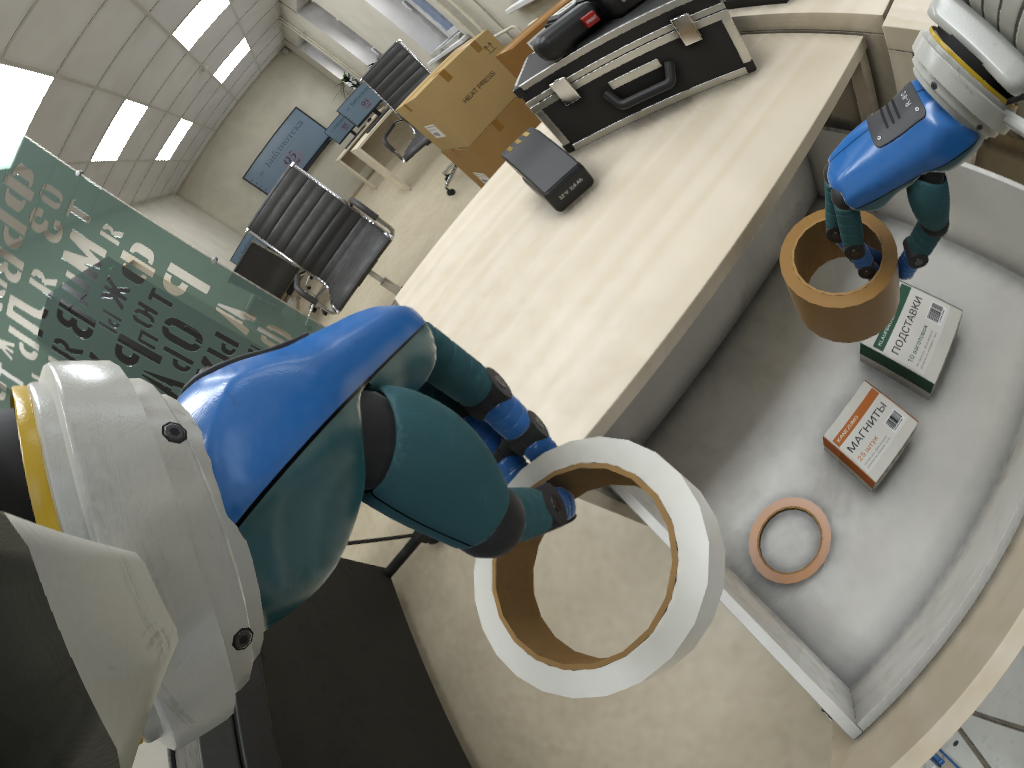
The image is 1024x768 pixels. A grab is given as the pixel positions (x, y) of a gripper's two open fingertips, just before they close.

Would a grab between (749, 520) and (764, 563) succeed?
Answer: No

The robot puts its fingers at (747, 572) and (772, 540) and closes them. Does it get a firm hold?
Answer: No

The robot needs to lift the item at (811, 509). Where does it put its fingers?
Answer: [[804, 527], [830, 504]]

